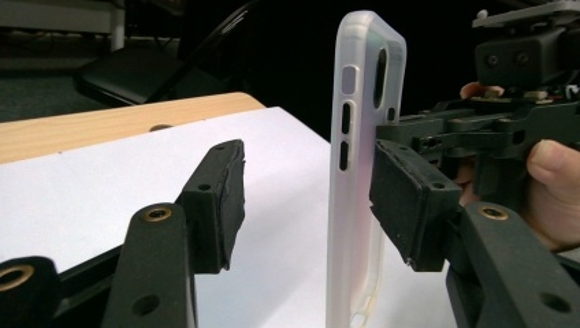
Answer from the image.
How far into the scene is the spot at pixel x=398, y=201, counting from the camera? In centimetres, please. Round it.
9 cm
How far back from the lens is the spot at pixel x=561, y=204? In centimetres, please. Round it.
18 cm
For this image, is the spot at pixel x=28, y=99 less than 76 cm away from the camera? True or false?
false
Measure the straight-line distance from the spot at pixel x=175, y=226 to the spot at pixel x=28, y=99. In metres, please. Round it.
1.70 m
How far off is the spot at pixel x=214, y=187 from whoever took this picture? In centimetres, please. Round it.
8 cm
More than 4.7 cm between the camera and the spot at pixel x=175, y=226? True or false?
true
